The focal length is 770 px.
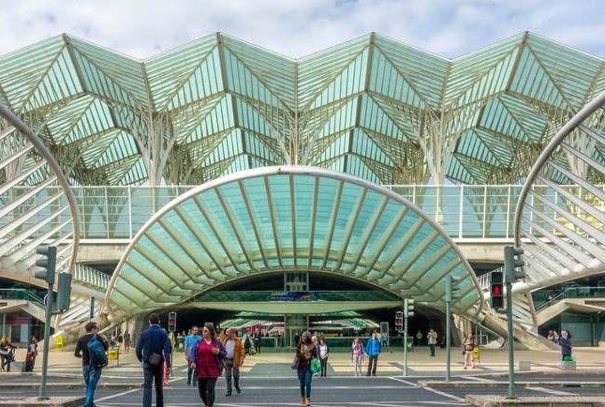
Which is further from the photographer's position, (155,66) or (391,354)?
(155,66)

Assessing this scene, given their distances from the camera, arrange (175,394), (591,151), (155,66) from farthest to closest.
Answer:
(591,151)
(155,66)
(175,394)

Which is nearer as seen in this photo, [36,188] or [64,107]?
[36,188]

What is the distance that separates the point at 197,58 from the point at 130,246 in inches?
918

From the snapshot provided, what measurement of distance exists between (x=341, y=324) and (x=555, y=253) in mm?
31336

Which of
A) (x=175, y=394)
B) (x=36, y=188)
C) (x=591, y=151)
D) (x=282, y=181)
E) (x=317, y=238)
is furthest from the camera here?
(x=591, y=151)

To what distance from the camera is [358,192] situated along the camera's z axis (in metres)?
35.0

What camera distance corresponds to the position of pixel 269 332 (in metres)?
59.4

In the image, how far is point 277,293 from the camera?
50024 mm

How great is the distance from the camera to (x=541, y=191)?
6271 centimetres

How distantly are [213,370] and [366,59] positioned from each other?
45.0 meters

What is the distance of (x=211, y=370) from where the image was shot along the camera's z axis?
1334cm

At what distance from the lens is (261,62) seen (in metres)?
56.7

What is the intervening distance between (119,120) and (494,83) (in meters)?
30.8

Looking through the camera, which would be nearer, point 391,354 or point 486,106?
point 391,354

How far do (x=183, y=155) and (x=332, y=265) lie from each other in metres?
33.2

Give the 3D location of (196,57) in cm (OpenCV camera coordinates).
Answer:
(-775, -1060, 5633)

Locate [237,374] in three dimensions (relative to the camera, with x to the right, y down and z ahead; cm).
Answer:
(-162, 424, 1907)

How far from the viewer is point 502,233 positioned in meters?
59.4

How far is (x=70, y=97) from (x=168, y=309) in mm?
17857

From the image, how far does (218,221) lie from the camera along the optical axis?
37352mm

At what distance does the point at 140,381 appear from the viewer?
23072mm

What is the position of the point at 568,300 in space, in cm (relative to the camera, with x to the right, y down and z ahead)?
(1874, 683, 5494)
